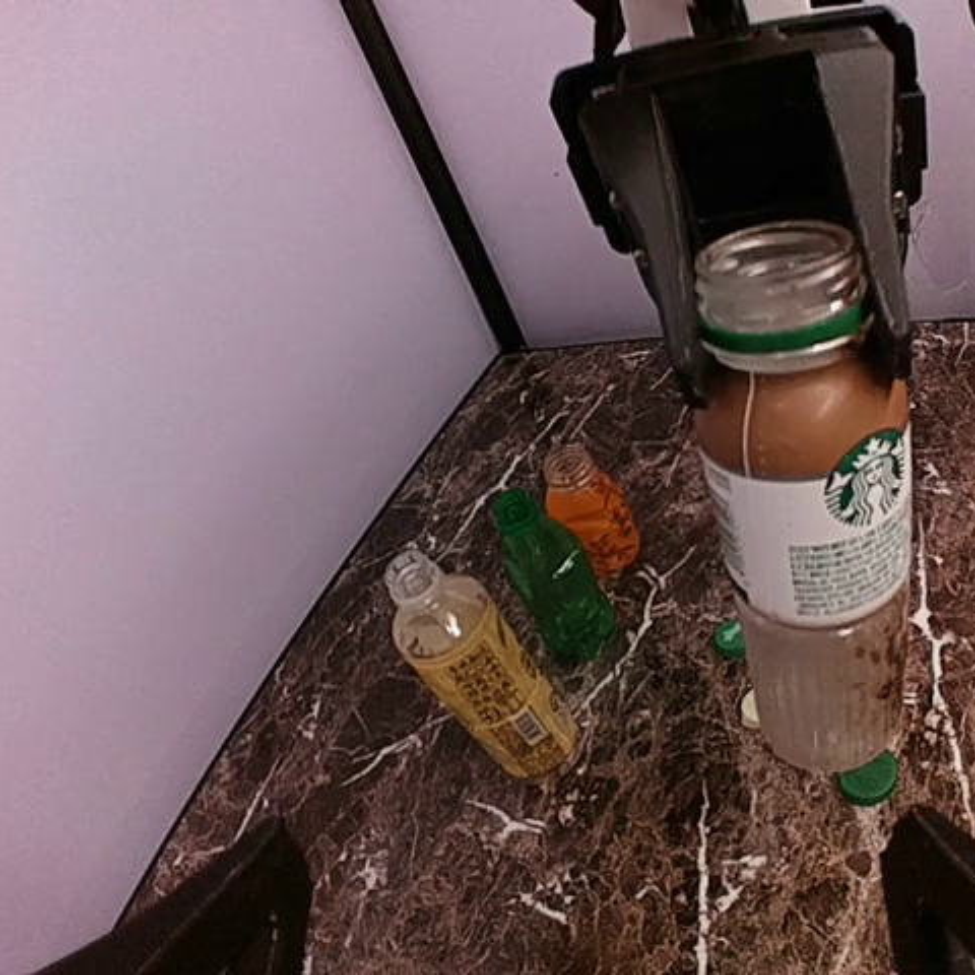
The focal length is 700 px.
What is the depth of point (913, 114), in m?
0.162
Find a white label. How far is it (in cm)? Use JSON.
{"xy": [813, 549], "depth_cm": 16.5}
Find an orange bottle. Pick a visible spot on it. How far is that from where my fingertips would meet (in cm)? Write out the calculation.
Where the fingertips would meet: pixel (599, 858), depth: about 9.2 cm
Orange bottle: pixel (583, 498), depth: about 56.0 cm
Ahead = object depth - fingertip depth = 56.0 - 9.2 = 46.8 cm
Right of the fingertips: about -0.1 cm
Down from the fingertips: about -4.7 cm
Straight-line distance = sqrt(ahead^2 + right^2 + down^2) = sqrt(46.8^2 + (-0.1)^2 + (-4.7)^2) = 47.0 cm
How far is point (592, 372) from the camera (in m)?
0.882
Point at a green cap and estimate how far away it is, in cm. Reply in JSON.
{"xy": [872, 783], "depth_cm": 38.3}
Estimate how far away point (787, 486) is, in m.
0.158
